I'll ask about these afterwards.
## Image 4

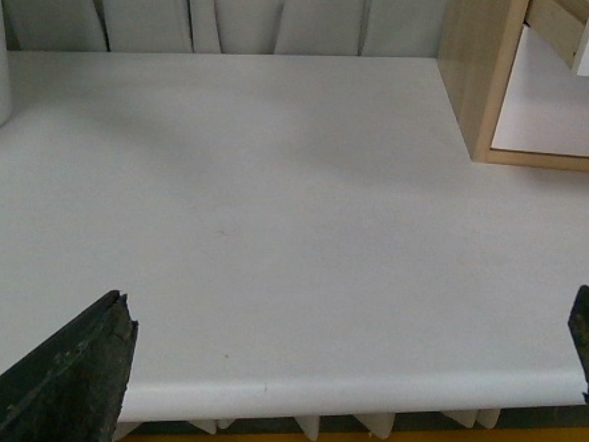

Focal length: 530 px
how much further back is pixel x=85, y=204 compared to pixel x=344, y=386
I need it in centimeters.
Approx. 11.8 cm
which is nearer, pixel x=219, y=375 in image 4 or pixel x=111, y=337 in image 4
Pixel x=111, y=337 in image 4
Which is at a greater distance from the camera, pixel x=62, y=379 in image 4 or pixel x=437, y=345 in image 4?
Pixel x=437, y=345 in image 4
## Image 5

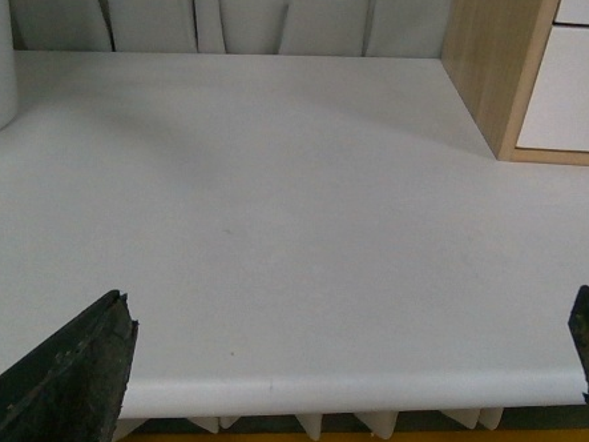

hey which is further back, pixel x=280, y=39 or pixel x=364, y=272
Pixel x=280, y=39
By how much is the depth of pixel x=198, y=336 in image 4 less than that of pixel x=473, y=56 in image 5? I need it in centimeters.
23.0 cm
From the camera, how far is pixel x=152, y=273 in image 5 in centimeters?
Approx. 32.1 cm
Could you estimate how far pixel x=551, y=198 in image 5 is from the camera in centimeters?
Approx. 39.9 cm
